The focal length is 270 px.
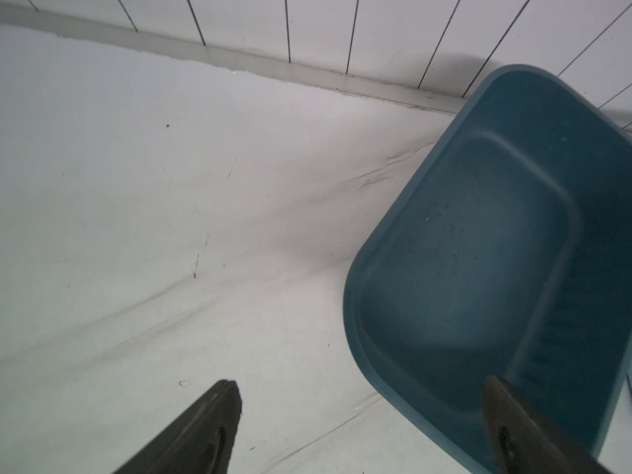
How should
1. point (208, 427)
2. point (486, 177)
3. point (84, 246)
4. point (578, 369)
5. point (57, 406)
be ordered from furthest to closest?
point (486, 177), point (84, 246), point (57, 406), point (578, 369), point (208, 427)

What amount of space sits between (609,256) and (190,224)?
0.32m

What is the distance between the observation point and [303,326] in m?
0.19

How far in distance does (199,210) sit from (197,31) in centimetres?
15.1

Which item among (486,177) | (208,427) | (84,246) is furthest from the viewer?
(486,177)

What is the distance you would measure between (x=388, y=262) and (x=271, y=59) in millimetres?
204

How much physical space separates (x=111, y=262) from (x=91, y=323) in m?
0.04

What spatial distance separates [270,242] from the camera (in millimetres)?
205

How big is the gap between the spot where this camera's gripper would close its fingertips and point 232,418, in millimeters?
42

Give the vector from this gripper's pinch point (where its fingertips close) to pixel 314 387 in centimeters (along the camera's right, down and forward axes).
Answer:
(-1.2, 4.6, 8.8)

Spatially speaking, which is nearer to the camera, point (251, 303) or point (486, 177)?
point (251, 303)

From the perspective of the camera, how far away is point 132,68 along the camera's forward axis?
0.771 feet

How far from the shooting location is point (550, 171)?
220 millimetres

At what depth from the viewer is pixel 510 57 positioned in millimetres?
216

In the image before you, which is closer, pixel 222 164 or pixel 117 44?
pixel 222 164

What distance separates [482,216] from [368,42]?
0.566 feet

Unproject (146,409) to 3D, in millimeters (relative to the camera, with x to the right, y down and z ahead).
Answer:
(-102, 99, 177)

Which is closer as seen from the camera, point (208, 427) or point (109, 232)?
point (208, 427)

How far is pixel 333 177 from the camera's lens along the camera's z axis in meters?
0.22

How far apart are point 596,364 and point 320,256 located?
0.19m

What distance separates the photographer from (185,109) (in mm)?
228

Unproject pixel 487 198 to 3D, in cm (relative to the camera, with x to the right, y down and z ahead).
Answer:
(15.4, -3.3, 22.1)

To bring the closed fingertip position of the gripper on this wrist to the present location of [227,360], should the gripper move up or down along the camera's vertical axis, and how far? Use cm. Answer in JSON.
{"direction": "down", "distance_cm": 2.6}

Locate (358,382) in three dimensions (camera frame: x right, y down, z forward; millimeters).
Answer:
(31, 96, 184)

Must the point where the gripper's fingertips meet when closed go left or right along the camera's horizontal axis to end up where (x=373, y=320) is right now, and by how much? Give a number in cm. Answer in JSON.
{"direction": "right", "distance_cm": 3.1}

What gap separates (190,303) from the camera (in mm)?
192

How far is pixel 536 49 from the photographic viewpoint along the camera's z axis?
0.676 feet
